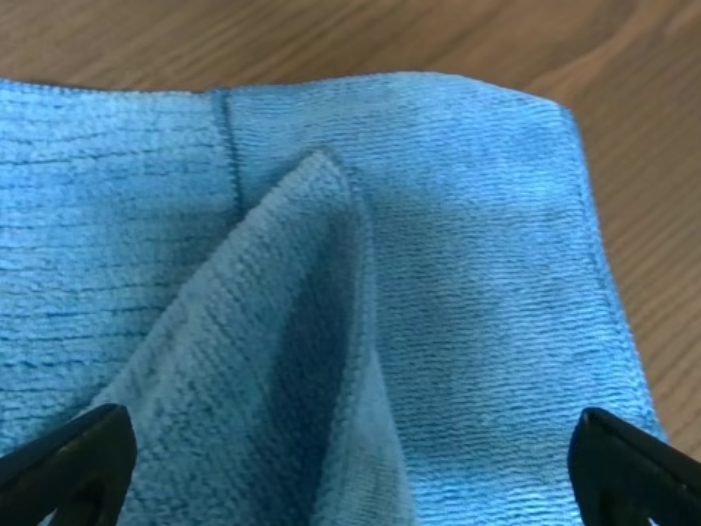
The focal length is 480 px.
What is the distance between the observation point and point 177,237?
0.151m

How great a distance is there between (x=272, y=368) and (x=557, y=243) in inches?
3.96

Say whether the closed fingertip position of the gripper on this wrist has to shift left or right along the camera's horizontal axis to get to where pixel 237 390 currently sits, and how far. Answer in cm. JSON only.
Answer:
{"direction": "left", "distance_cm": 2.9}

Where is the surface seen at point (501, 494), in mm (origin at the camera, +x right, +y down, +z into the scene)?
(43, 66, 134)

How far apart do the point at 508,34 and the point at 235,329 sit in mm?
157

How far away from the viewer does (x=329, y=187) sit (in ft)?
0.483

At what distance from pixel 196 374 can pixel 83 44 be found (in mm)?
149

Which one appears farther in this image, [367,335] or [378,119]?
[378,119]

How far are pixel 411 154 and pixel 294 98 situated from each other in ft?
0.152

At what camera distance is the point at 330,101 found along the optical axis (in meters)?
0.166

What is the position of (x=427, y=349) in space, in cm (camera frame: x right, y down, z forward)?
(2.3, 2.6, 14.4)

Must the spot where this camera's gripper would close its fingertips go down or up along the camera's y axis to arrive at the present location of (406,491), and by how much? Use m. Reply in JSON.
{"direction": "down", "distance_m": 0.029}

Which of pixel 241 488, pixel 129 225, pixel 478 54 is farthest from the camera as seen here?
pixel 478 54

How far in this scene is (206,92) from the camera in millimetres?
167

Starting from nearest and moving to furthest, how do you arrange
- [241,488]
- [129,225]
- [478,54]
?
[241,488]
[129,225]
[478,54]

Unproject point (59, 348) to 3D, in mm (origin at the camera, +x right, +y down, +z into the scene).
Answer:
(-86, 25, 139)

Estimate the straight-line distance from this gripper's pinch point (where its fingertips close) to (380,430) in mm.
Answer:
40

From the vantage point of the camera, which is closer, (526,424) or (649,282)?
(526,424)

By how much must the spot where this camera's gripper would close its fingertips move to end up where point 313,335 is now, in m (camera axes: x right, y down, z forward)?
(-0.009, -0.013, 0.041)

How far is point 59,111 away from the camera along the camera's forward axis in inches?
6.20

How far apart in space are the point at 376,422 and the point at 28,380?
101mm

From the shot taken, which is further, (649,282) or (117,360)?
(649,282)

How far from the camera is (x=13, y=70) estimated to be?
0.185 meters

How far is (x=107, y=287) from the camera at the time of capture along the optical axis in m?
0.145

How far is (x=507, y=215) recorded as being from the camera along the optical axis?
6.24 inches

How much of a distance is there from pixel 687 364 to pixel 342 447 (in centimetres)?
11.8

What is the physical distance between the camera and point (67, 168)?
153mm
